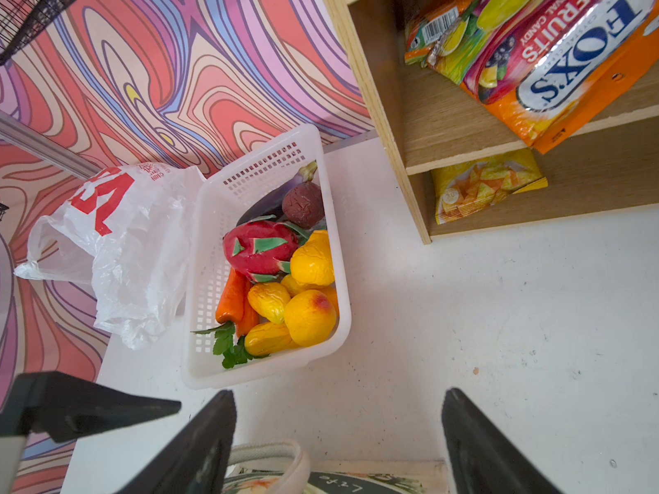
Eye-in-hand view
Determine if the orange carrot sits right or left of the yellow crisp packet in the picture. left
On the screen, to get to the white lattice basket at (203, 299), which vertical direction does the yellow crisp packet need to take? down
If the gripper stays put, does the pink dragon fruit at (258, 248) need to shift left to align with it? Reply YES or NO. NO
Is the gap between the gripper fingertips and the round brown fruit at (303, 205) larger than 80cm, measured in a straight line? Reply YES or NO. NO
